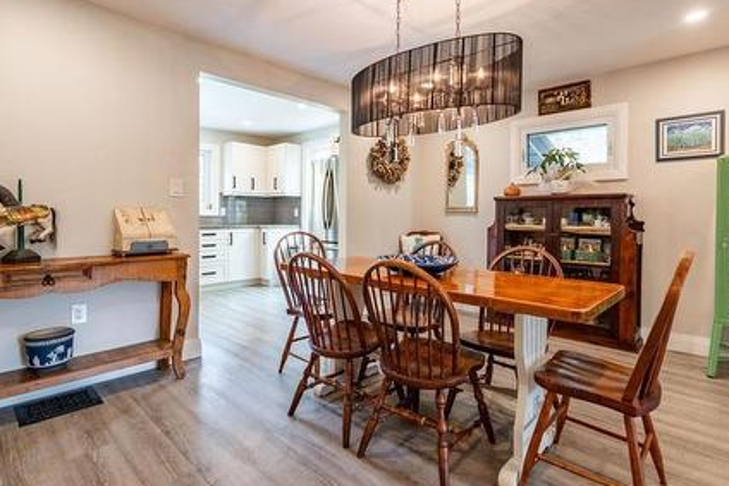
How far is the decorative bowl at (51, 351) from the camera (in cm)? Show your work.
Edges: (20, 345), (74, 345)
Actual span: about 30.5 cm
Apparent span = 74 - 20 = 54 px
Focal length: about 390 px
Depth = focal length * actual span / apparent span = 390 * 30.5 / 54 = 220.3 cm
